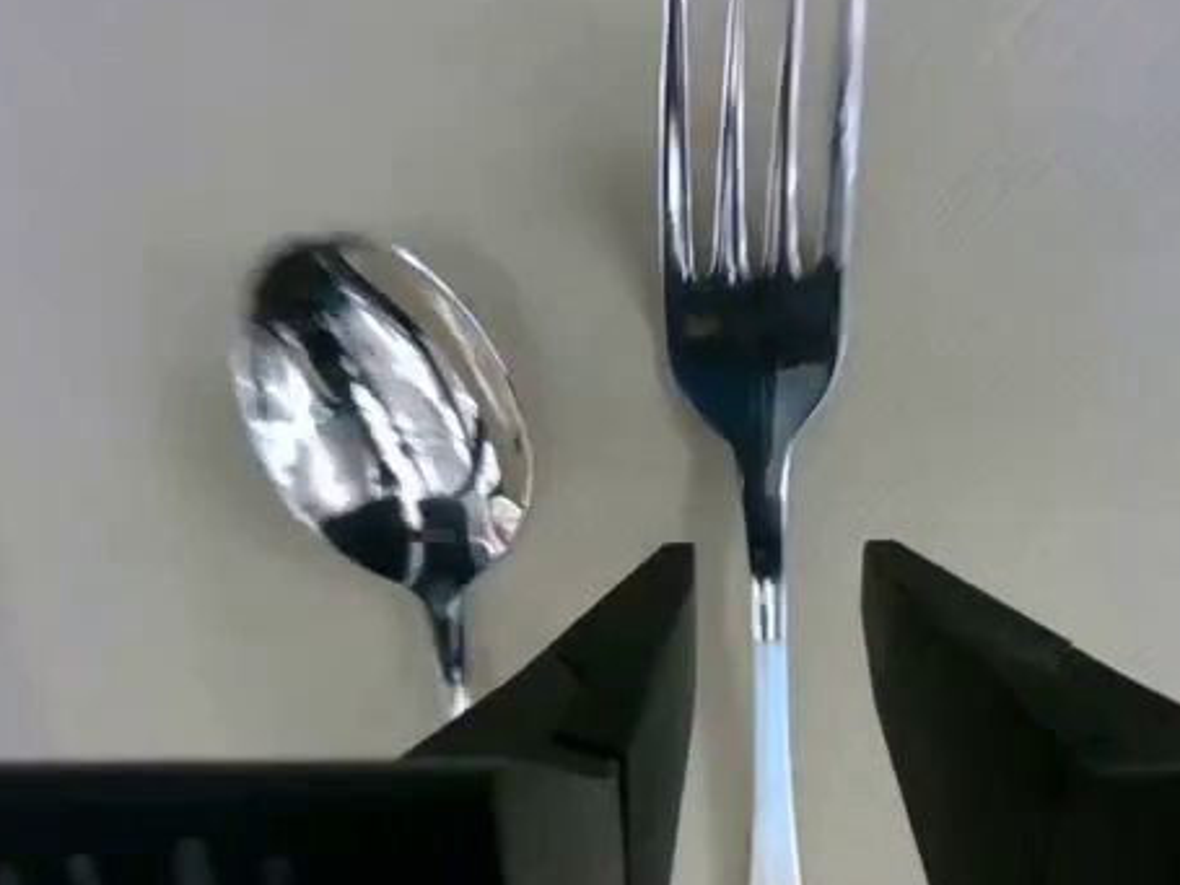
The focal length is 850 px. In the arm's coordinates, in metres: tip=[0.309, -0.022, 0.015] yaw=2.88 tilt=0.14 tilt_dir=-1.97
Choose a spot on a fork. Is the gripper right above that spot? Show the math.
Fork: at (755, 320)
Spot straight below the gripper: (787, 541)
Gap right in the picture ~ -0.006 m
Gap up in the picture ~ 0.034 m
Picture right, in the arm's axes = (cos(yaw), sin(yaw)) = (cos(2.88), sin(2.88)) = (-0.966, 0.259)
Picture up, in the arm's axes = (-sin(yaw), cos(yaw)) = (-0.259, -0.966)
Move = gap right * picture right + gap up * picture up = -0.006 * (-0.966, 0.259) + 0.034 * (-0.259, -0.966) = (-0.003, -0.034) m
Target = tip + move = (0.309, -0.022) + (-0.003, -0.034) = (0.306, -0.056) m
Length of the move = sqrt((-0.003)**2 + (-0.034)**2) = 0.034 m
Lined up (within 0.02 m)? 0.034 >= 0.02, so no
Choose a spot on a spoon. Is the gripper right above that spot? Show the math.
Spoon: at (382, 450)
Spot straight below the gripper: (787, 541)
Gap right in the picture ~ -0.053 m
Gap up in the picture ~ 0.018 m
Picture right, in the arm's axes = (cos(yaw), sin(yaw)) = (cos(2.88), sin(2.88)) = (-0.966, 0.259)
Picture up, in the arm's axes = (-sin(yaw), cos(yaw)) = (-0.259, -0.966)
Move = gap right * picture right + gap up * picture up = -0.053 * (-0.966, 0.259) + 0.018 * (-0.259, -0.966) = (0.047, -0.031) m
Target = tip + move = (0.309, -0.022) + (0.047, -0.031) = (0.356, -0.053) m
Length of the move = sqrt(0.047**2 + (-0.031)**2) = 0.056 m
Lined up (within 0.02 m)? 0.056 >= 0.02, so no
